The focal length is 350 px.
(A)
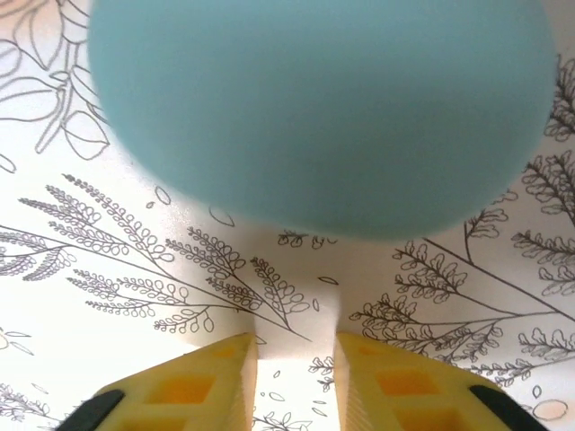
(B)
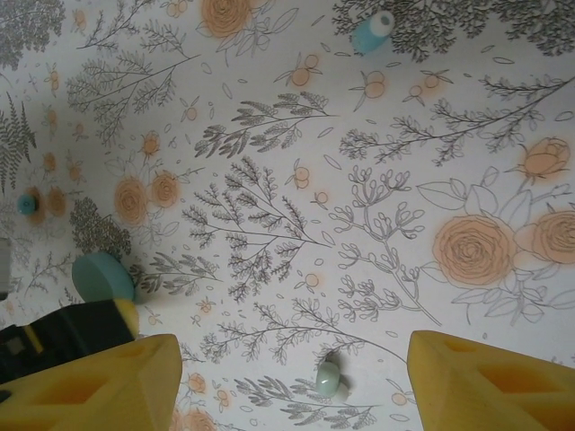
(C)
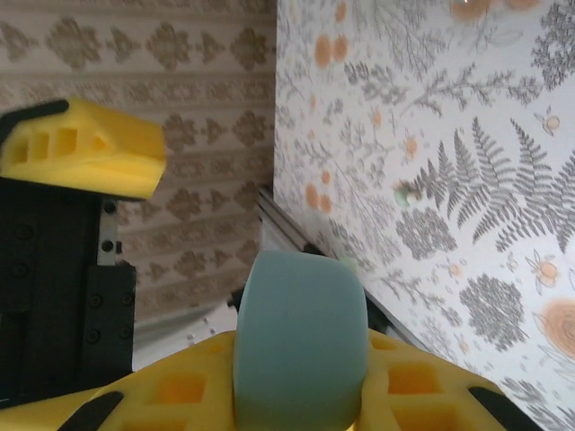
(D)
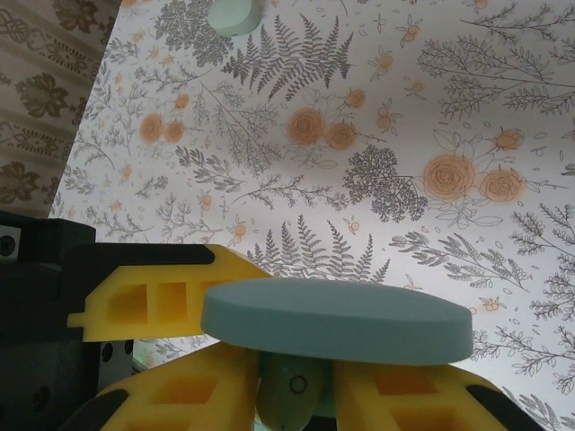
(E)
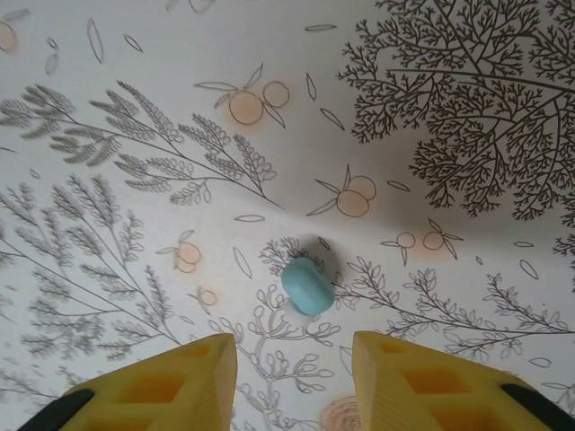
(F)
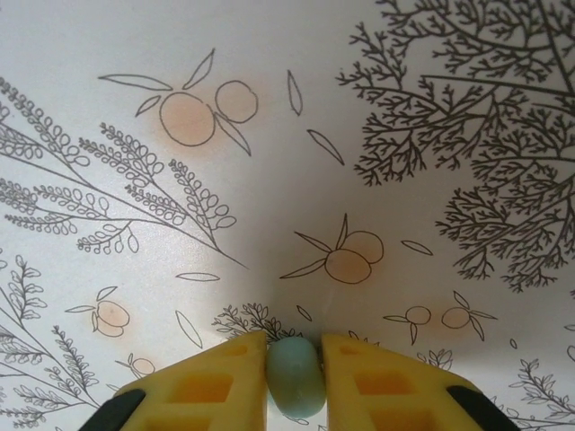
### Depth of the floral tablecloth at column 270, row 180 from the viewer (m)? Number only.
0.075

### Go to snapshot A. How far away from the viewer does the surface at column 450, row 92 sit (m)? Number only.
0.060

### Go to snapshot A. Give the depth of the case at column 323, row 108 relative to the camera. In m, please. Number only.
0.063

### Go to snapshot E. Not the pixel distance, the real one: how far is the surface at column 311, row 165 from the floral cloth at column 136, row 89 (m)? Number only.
0.066

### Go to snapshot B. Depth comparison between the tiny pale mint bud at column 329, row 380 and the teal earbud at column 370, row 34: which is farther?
tiny pale mint bud

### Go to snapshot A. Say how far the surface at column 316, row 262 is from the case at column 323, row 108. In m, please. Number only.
0.035

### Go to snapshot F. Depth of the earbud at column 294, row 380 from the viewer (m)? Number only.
0.081

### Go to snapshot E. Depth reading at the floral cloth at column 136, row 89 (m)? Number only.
0.120

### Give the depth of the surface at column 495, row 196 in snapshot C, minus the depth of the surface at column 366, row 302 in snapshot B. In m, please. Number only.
0.052

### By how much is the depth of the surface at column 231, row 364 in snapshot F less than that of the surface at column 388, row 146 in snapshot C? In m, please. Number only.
0.293

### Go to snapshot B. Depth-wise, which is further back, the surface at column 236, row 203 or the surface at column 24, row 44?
surface at column 24, row 44

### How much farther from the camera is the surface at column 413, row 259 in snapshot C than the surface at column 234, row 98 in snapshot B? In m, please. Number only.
0.120

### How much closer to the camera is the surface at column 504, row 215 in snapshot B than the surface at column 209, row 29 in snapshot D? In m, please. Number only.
0.256

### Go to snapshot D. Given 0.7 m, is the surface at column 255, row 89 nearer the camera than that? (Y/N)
Y

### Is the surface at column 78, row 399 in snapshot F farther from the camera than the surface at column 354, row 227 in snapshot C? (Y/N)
N

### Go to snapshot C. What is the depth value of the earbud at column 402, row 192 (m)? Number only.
0.361

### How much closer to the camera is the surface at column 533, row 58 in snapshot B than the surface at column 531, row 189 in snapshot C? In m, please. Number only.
0.078

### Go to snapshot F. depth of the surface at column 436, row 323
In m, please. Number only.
0.087

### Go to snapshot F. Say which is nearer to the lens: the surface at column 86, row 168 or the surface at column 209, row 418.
surface at column 209, row 418

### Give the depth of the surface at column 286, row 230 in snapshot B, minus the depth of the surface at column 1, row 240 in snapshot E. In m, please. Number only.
0.084

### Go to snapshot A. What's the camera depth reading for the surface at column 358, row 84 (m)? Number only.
0.061

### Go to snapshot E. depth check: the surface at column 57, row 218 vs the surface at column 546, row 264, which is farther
surface at column 57, row 218

